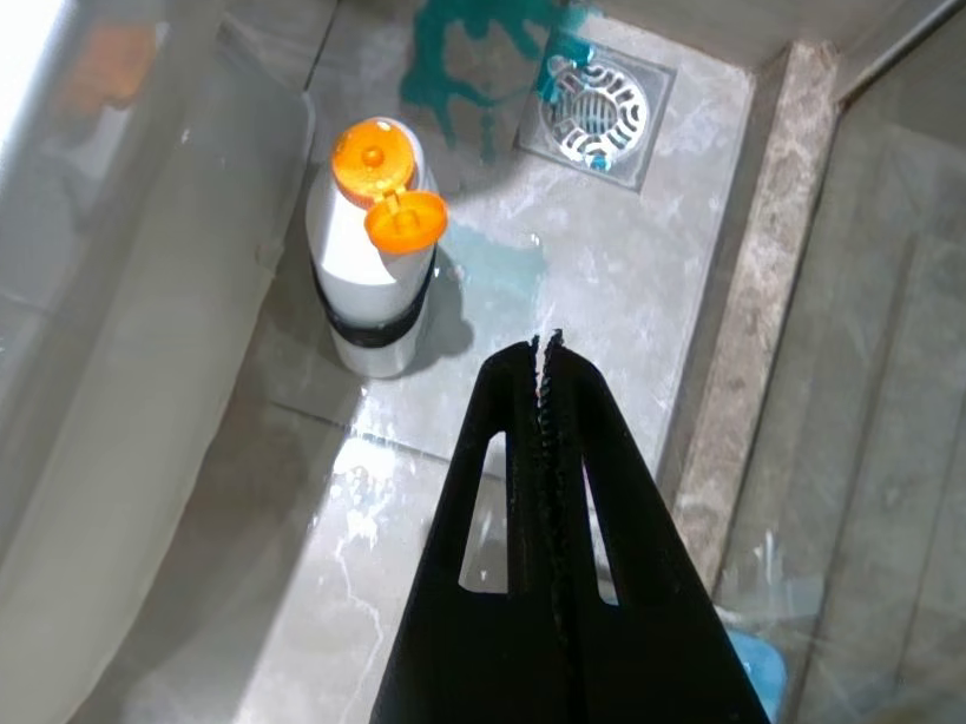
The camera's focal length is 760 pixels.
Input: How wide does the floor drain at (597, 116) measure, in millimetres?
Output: 102 millimetres.
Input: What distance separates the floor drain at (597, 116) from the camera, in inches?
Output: 23.1 inches.
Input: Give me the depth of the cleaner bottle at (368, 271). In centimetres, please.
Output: 31.7 centimetres.
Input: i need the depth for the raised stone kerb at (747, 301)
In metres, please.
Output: 0.527 metres.
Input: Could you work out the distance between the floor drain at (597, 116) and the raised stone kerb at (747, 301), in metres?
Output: 0.188 metres.
